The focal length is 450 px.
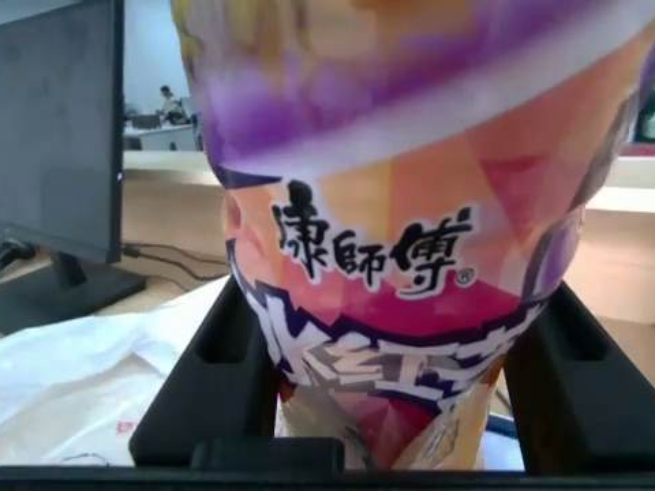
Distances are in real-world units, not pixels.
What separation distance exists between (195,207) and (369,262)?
69.2cm

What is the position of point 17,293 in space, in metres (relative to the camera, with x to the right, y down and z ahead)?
(-0.434, 0.068, 0.644)

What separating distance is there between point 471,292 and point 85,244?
19.77 inches

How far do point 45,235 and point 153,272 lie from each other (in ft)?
0.572

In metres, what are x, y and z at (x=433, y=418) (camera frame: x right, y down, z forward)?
(0.020, 0.033, 0.083)

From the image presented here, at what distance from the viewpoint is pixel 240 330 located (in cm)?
9.4

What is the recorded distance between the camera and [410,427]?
84 millimetres

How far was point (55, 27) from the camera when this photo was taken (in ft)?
1.594

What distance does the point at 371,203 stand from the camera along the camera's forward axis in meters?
0.056

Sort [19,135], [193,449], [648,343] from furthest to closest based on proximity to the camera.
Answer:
[19,135] > [648,343] > [193,449]

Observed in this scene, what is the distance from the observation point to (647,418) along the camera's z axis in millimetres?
66

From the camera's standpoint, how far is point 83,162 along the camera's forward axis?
469mm

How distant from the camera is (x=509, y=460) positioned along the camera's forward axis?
0.226 m

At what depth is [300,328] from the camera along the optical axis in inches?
2.87

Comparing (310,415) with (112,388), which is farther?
(112,388)

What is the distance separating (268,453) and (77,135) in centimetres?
50.2

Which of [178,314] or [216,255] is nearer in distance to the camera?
[178,314]

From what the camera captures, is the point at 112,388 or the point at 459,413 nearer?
the point at 459,413

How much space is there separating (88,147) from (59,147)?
0.191 ft

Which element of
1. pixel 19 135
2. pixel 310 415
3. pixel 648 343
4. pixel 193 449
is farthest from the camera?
pixel 19 135

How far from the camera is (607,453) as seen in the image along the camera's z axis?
0.062 meters

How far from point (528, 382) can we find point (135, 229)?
823mm

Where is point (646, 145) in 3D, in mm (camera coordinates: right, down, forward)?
(1054, -332, 1403)
